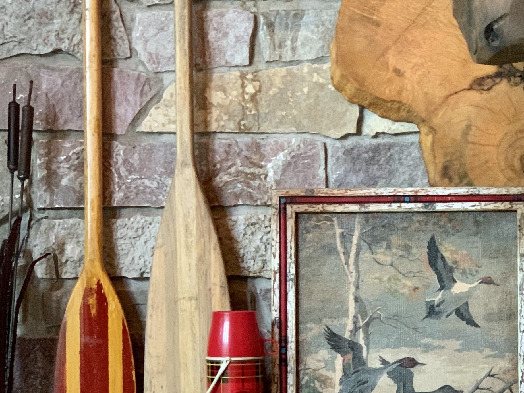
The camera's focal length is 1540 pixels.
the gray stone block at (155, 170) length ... 52 cm.
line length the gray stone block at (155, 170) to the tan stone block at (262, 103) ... 23 cm.
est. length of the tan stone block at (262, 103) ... 37 cm.
